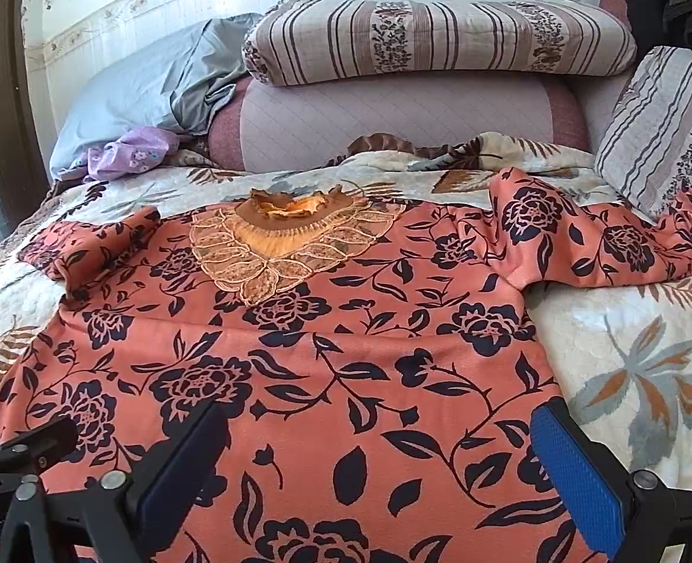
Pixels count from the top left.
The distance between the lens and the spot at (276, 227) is 42.9 centimeters.
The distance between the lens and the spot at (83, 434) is 19.0 centimeters.
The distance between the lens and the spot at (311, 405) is 20.9 centimeters.
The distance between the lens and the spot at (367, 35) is 50.8 centimeters.
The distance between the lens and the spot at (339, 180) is 55.9 centimeters.
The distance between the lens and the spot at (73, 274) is 32.8 centimeters.
